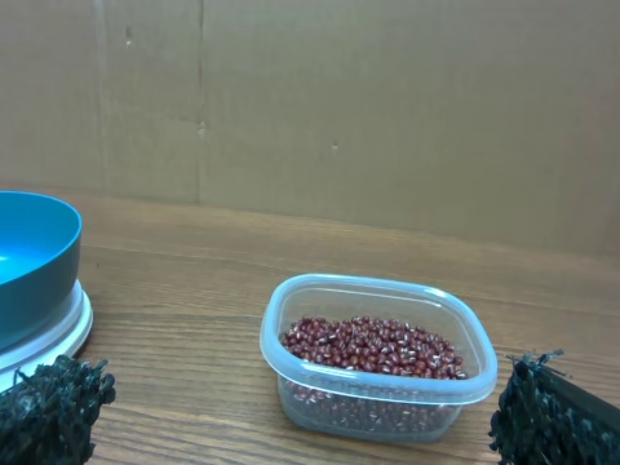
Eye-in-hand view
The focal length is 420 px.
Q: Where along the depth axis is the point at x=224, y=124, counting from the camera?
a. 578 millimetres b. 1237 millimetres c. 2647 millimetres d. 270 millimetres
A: a.
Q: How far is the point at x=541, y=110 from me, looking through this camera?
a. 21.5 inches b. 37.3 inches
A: a.
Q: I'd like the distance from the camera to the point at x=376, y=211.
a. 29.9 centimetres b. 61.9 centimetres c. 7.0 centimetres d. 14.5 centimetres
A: b.
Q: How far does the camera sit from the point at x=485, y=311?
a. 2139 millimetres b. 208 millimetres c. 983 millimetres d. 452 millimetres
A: d.
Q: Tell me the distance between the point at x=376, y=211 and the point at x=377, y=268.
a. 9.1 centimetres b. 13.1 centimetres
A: b.
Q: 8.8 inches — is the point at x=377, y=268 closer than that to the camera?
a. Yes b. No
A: b.
